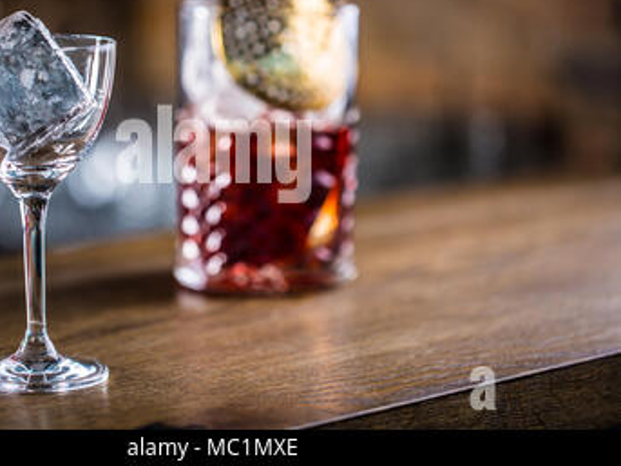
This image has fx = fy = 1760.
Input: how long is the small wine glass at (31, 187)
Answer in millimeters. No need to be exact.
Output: approx. 149 mm
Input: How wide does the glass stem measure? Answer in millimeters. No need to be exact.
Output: approx. 9 mm
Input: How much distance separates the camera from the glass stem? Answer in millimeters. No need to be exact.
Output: approx. 752 mm
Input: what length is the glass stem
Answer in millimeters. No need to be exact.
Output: approx. 71 mm
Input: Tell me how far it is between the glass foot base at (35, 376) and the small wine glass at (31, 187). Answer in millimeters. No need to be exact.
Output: approx. 79 mm
